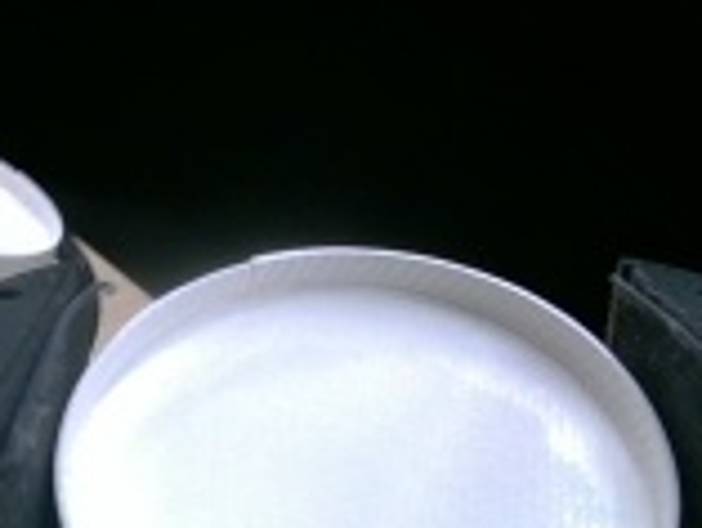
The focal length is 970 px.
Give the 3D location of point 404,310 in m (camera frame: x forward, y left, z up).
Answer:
(0.097, -0.005, -0.005)

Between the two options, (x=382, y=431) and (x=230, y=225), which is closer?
(x=382, y=431)

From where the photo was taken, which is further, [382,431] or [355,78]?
[355,78]

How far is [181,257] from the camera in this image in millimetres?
1262

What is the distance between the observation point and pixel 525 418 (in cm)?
8.9

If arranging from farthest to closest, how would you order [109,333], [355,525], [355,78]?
[355,78], [109,333], [355,525]

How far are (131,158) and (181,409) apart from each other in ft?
4.044

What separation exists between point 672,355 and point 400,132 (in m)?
1.073

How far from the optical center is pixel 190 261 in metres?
1.256

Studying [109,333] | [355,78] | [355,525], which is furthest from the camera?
[355,78]

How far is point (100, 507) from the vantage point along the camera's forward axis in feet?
0.262

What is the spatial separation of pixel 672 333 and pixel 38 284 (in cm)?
6.1

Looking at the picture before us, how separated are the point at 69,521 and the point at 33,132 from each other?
134.0 centimetres

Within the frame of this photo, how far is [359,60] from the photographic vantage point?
45.85 inches

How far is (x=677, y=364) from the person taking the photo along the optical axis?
0.093 metres

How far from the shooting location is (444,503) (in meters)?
0.083

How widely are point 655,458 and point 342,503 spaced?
0.027 meters

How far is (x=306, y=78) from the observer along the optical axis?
1.189m

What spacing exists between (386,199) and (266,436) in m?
1.082

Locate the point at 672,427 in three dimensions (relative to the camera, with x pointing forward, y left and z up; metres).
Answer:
(0.093, -0.030, -0.015)

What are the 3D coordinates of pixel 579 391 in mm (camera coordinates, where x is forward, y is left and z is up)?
(92, -21, -12)

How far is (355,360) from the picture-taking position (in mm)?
93
